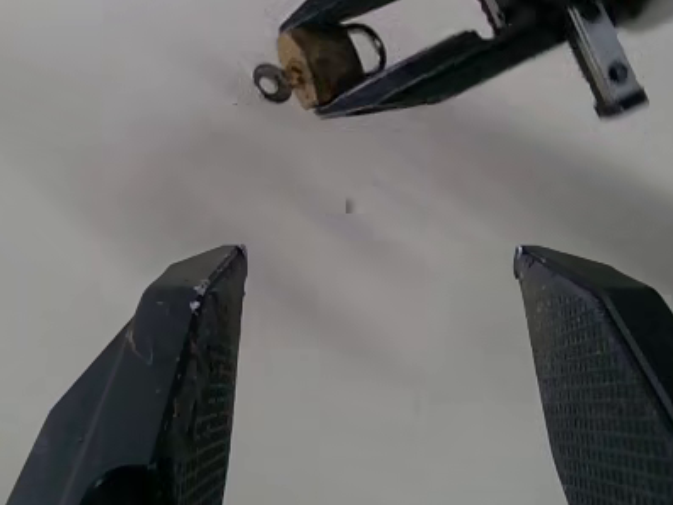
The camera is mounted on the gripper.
From where this photo was taken, how far away is the spot at pixel (619, 438)? Round it. Reply in plain English.
=> The camera sees the spot at pixel (619, 438) at a depth of 0.07 metres.
Please report the distance between the lens and the spot at pixel (580, 332). Round it. Reply in plain English.
=> The estimated depth of the spot at pixel (580, 332) from the camera is 0.08 metres.
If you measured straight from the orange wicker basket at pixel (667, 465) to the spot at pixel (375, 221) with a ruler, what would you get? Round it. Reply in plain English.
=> I'd need a view that shows the orange wicker basket, and this one doesn't.
Where in the image can you see the padlock?
=> (319, 65)
